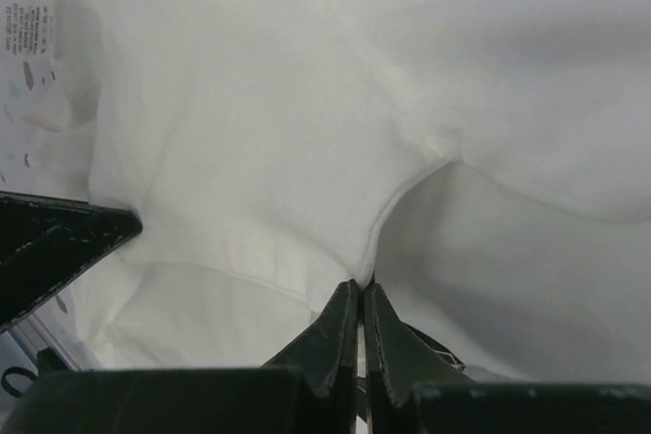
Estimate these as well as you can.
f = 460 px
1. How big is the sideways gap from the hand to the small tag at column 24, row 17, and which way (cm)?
left by 15.2 centimeters
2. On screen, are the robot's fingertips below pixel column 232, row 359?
no
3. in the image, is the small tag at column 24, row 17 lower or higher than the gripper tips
higher
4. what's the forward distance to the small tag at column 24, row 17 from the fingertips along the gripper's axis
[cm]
around 12.4 centimeters
